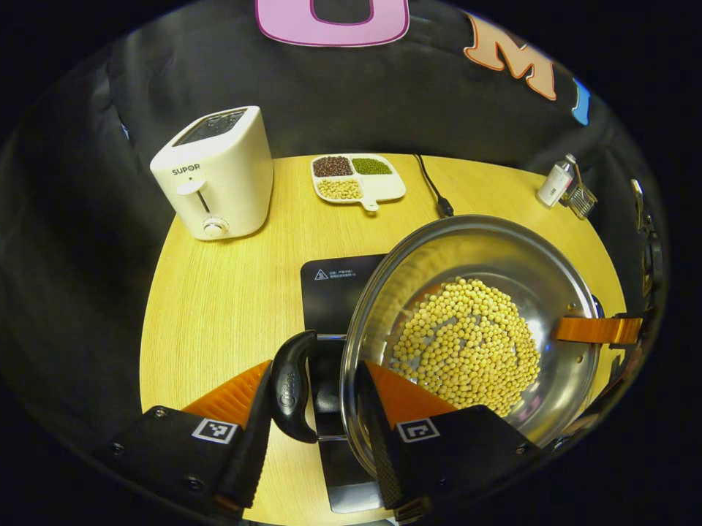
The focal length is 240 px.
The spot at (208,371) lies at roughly 20 cm from the camera.
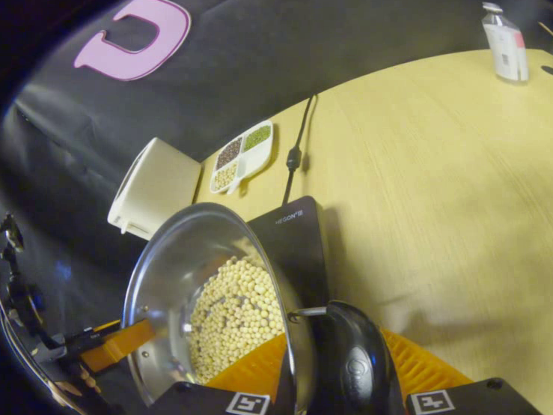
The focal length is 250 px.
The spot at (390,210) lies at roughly 23 cm from the camera.
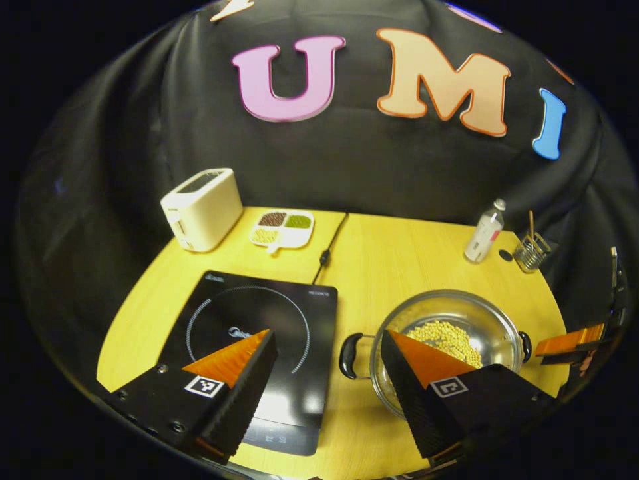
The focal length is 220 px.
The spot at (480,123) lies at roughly 33 cm from the camera.
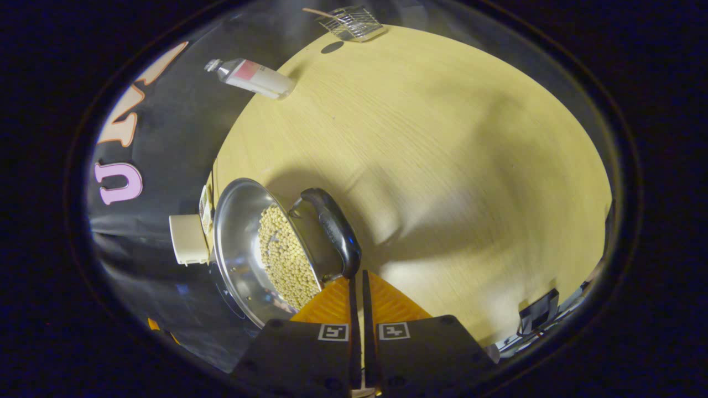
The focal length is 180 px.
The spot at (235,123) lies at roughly 40 cm from the camera.
